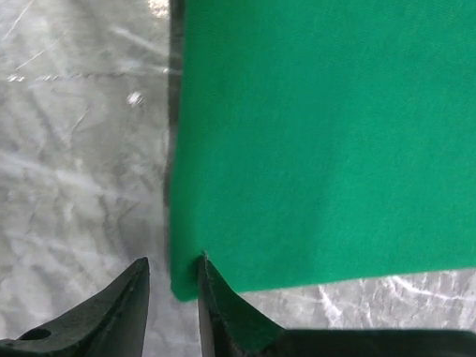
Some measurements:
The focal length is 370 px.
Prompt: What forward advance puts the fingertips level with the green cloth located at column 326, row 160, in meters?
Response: around 0.031 m

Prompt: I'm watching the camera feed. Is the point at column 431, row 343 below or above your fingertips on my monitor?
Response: below

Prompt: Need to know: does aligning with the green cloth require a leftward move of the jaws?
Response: no

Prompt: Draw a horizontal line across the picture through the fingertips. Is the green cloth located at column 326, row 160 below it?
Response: no

